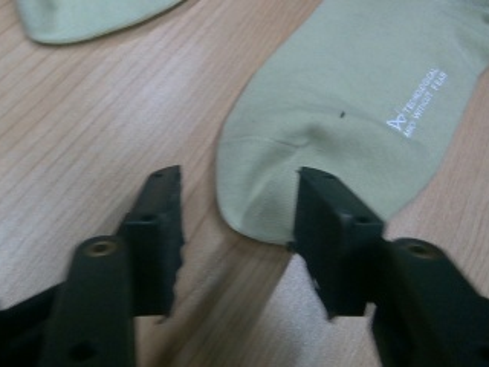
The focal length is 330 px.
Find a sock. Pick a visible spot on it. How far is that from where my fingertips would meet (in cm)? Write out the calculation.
Where the fingertips would meet: at (237, 205), depth ≈ 11.4 cm
Sock: at (347, 110), depth ≈ 12.1 cm
Ahead = object depth - fingertip depth = 12.1 - 11.4 = 0.7 cm
Right of the fingertips ≈ 4.1 cm
Down from the fingertips ≈ -3.4 cm
Straight-line distance = sqrt(ahead^2 + right^2 + down^2) = sqrt(0.7^2 + 4.1^2 + (-3.4)^2) = 5.4 cm
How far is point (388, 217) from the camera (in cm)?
11.8
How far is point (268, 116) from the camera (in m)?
0.115
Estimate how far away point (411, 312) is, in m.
0.055
